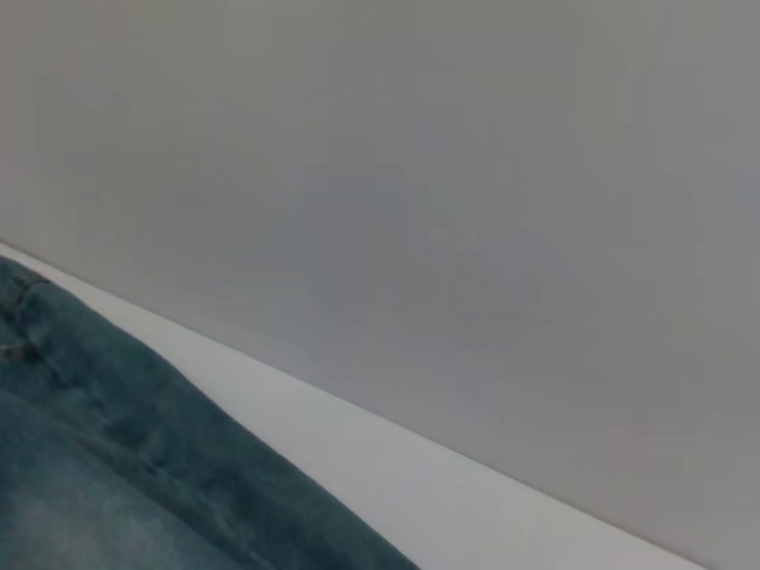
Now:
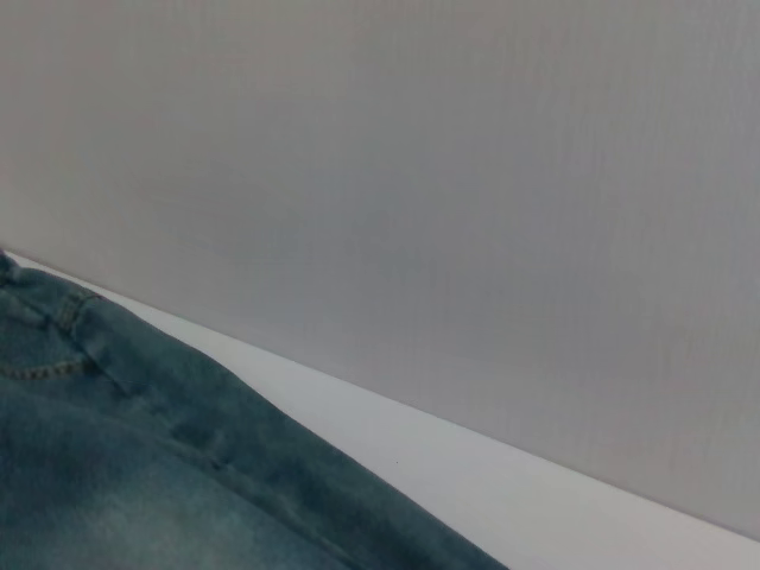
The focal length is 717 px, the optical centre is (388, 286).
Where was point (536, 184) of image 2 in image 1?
[502, 190]
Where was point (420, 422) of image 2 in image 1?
[375, 421]
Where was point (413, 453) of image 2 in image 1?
[365, 452]
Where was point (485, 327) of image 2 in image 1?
[444, 330]
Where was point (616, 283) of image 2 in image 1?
[576, 294]
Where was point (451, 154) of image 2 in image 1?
[419, 154]
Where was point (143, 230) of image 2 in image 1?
[102, 209]
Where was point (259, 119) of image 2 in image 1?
[226, 103]
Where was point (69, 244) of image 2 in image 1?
[25, 218]
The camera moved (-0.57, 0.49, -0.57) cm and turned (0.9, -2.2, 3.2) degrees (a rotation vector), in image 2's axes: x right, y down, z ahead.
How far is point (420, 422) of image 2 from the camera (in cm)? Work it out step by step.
Match in image 1: (375, 421)
Lens distortion: small
Without the rotation = (375, 421) rotated by (-0.9, 2.2, -3.2) degrees = (410, 432)
Shift in x = 410 - 420 = -10 px
Pixels from centre = 410 - 388 = 22 px
Depth = (focal length * move right - pixels from centre * move ahead) / shift = (717 * (-0.57) - 22 * (-0.57)) / (-10) = (-408.69 - (-12.54)) / (-10) = -396.15 / (-10) = 39.6 cm
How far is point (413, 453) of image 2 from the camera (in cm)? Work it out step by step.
Match in image 1: (365, 452)
Lens distortion: small
Without the rotation = (365, 452) rotated by (-0.9, 2.2, -3.2) degrees = (402, 464)
Shift in x = 402 - 413 = -11 px
Pixels from centre = 402 - 388 = 14 px
Depth = (focal length * move right - pixels from centre * move ahead) / shift = (717 * (-0.57) - 14 * (-0.57)) / (-11) = (-408.69 - (-7.98)) / (-11) = -400.71 / (-11) = 36.4 cm
